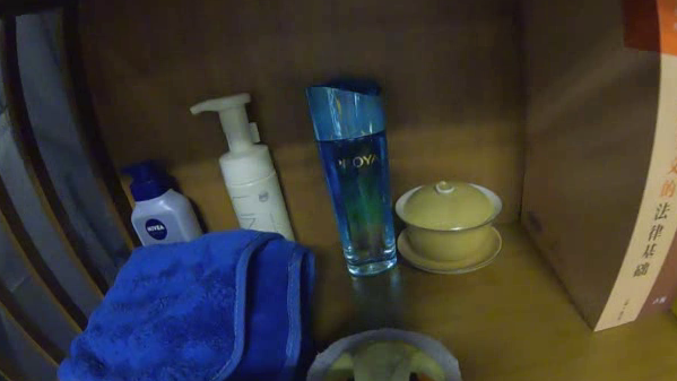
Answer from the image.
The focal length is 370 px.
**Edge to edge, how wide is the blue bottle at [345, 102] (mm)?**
I'd estimate 48 millimetres.

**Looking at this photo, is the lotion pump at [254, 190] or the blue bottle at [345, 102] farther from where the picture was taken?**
My answer is the lotion pump.

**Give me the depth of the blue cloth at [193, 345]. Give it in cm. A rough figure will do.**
Looks like 19 centimetres.

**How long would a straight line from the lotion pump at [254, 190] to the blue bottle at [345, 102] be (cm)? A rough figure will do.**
Close to 12 centimetres.

